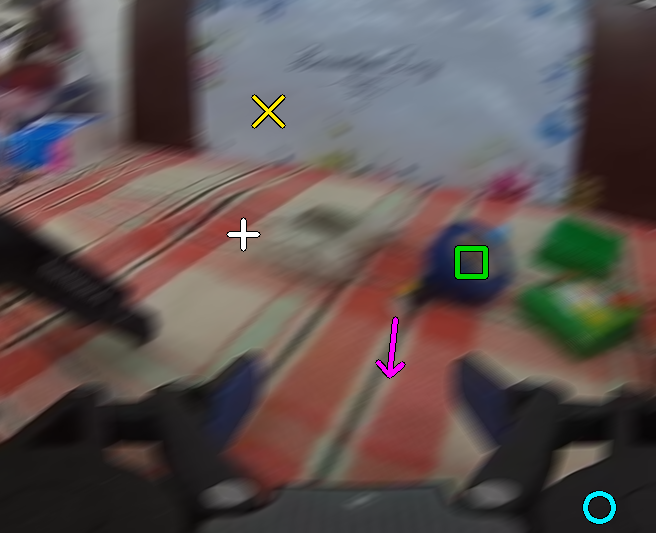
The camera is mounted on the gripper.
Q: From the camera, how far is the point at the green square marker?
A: 10.6 inches
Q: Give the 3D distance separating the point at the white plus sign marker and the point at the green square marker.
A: 6.8 inches
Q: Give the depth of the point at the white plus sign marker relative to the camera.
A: 13.6 inches
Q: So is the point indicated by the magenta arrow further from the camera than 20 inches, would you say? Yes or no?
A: No
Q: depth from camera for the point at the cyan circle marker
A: 1.8 inches
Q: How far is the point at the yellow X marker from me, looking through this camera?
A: 20.4 inches
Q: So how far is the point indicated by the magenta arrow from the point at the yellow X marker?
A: 15.9 inches
